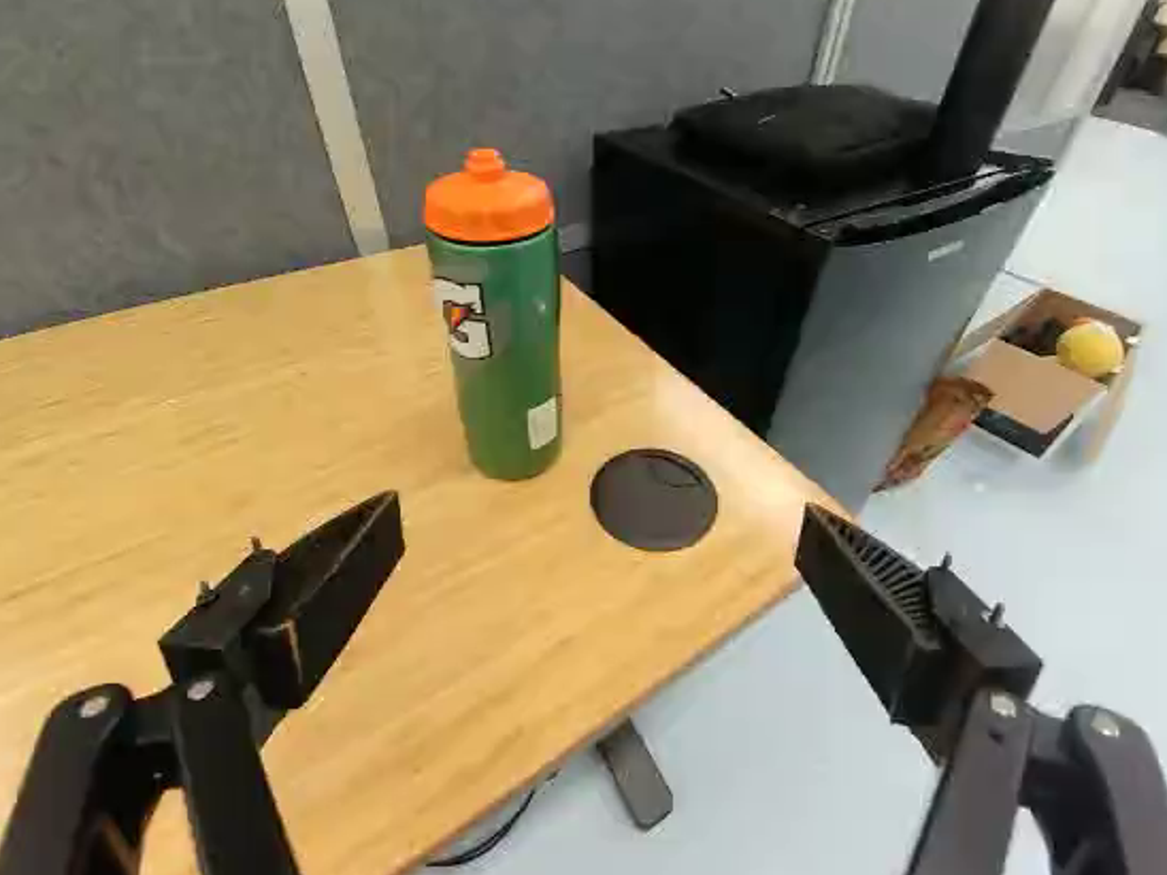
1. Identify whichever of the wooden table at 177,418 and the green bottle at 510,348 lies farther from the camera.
The wooden table
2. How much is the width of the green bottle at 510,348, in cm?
6.6 centimeters
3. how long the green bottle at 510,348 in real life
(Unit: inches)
8.5 inches
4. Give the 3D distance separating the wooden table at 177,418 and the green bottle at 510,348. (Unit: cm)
31.8 centimeters
